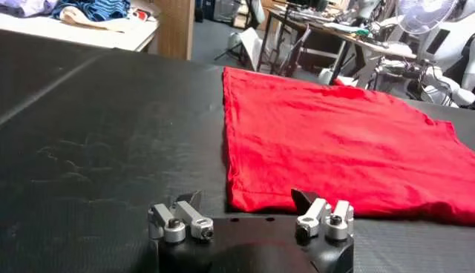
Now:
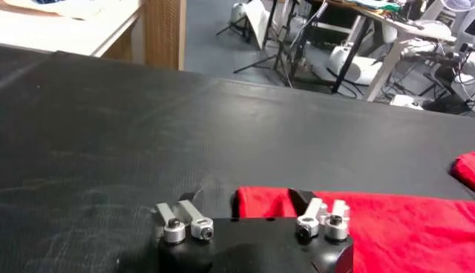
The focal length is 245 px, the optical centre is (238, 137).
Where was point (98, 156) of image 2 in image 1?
[151, 93]
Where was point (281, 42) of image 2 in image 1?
[273, 64]
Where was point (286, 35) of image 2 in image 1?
[276, 58]
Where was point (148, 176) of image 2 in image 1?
[180, 102]
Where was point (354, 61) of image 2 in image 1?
[339, 81]
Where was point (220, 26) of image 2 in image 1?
[218, 52]
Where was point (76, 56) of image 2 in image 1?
[125, 50]
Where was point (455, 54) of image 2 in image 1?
[416, 68]
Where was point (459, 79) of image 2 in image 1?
[424, 89]
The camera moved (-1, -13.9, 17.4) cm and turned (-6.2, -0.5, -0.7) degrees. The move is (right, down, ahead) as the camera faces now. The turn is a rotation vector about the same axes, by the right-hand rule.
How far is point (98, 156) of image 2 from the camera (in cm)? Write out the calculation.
Match in image 1: (151, 93)
Lens distortion: small
Without the rotation = (151, 93) rotated by (6.2, 0.5, 0.7) degrees = (152, 64)
Shift in y = 64 - 156 = -92 px
Pixels from centre = 64 - 137 = -73 px
Depth = (focal length × move down - pixels from centre × move ahead) / shift = (245 × (-13.9) - (-73) × 17.4) / (-92) = (-3405.5 - (-1270.2)) / (-92) = -2135.3 / (-92) = 23.2 cm
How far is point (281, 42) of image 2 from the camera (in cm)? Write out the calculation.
Match in image 1: (273, 64)
Lens distortion: small
Without the rotation = (273, 64) rotated by (6.2, 0.5, 0.7) degrees = (278, 34)
Shift in y = 34 - 42 = -8 px, too small to triangulate
Estimated depth ≈ 201.9 cm
